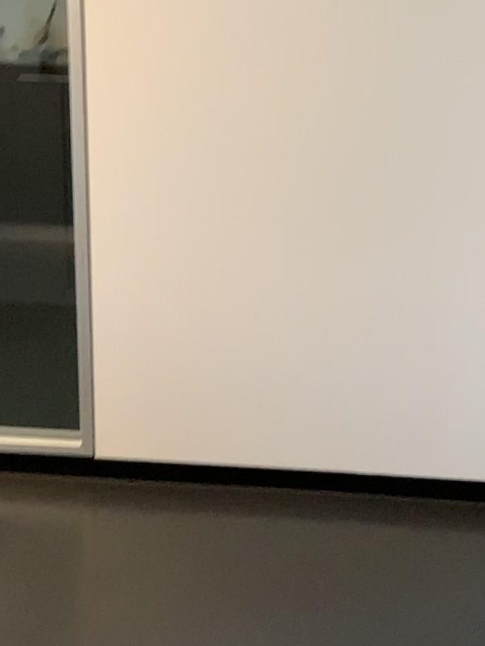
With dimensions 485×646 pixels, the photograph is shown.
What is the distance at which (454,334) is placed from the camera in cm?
341

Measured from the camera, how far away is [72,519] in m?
3.46

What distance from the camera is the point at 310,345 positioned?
347cm

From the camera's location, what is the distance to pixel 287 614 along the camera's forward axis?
301cm

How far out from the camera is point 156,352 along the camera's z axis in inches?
139

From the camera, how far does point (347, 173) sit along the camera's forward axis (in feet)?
10.9

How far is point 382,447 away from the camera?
354cm

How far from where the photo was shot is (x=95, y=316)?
11.5 ft

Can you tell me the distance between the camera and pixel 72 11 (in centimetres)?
329
